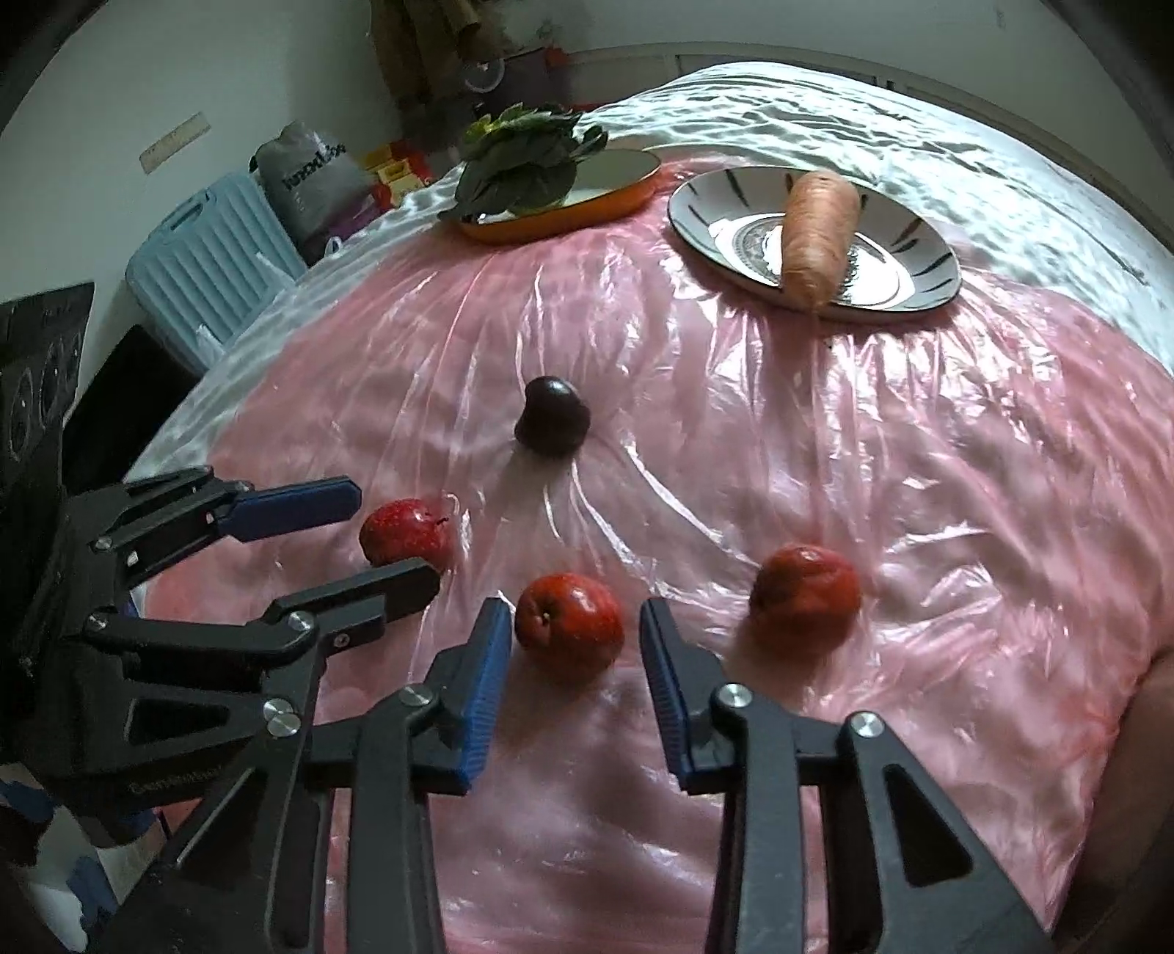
From where this photo was taken, how far away is the plum at 552,417, in centimeters? Number only.
=> 15.8
Can I get the width of the plum at 552,417, in centimeters? Number only.
=> 2.5
